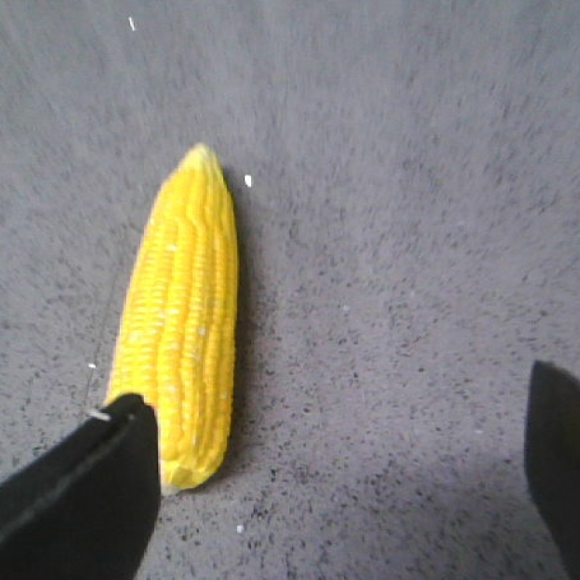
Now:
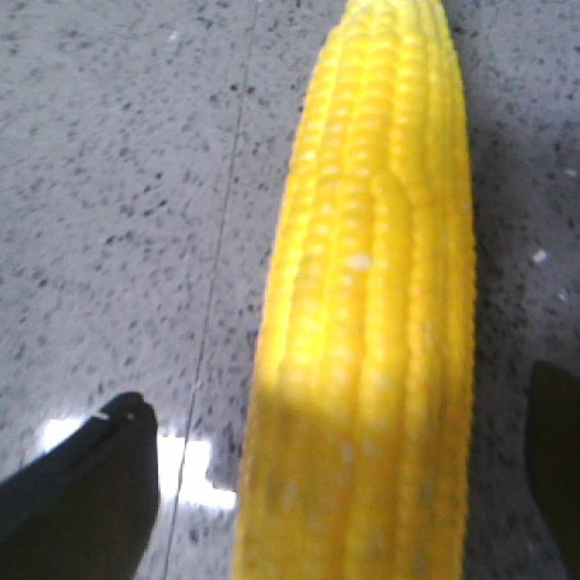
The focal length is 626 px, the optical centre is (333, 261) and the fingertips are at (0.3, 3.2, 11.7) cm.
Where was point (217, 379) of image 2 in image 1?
[107, 359]
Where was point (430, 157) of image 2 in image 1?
[207, 213]
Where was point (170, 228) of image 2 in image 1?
[84, 291]
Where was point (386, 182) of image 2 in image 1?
[184, 219]
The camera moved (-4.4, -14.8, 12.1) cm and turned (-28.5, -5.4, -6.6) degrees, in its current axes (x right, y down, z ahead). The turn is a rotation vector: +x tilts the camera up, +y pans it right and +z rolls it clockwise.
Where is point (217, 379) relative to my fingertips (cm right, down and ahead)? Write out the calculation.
In image 1: (107, 359)
Lens distortion: small
Corrected for the turn = (107, 359) rotated by (28.5, 5.4, 6.6) degrees = (170, 15)
Disparity in y = 15 - 379 = -364 px
Pixels from centre = 15 - 261 = -246 px
Depth = (focal length * move down - pixels from centre * move ahead) / disparity = (626 * (-14.8) - (-246) * 12.1) / (-364) = (-9264.8 - (-2976.6)) / (-364) = -6288.2 / (-364) = 17.3 cm
Right of the camera = (x - centre x) * depth / focal length = (217 - 333) * 17.3 / 626 = -3.2 cm
Down from the camera = (y - centre y) * depth / focal length = (379 - 261) * 17.3 / 626 = 3.3 cm
Offset = (right, down, depth) - fingertips = (-3.2, 3.3, 17.3) - (0.3, 3.2, 11.7) = (-3.5, 0.1, 5.6) cm
If I closed now, would that point be between the fingertips? no
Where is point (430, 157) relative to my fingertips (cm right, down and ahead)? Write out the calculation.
In image 1: (207, 213)
Lens distortion: small
Corrected for the turn = (207, 213) rotated by (28.5, 5.4, 6.6) degrees = (278, -154)
Disparity in y = -154 - 157 = -311 px
Pixels from centre = -154 - 261 = -415 px
Depth = (focal length * move down - pixels from centre * move ahead) / disparity = (626 * (-14.8) - (-415) * 12.1) / (-311) = (-9264.8 - (-5021.5)) / (-311) = -4243.3 / (-311) = 13.6 cm
Right of the camera = (x - centre x) * depth / focal length = (430 - 333) * 13.6 / 626 = 2.1 cm
Down from the camera = (y - centre y) * depth / focal length = (157 - 261) * 13.6 / 626 = -2.3 cm
Offset = (right, down, depth) - fingertips = (2.1, -2.3, 13.6) - (0.3, 3.2, 11.7) = (1.8, -5.5, 1.9) cm
If I closed now, would that point be between the fingertips? no
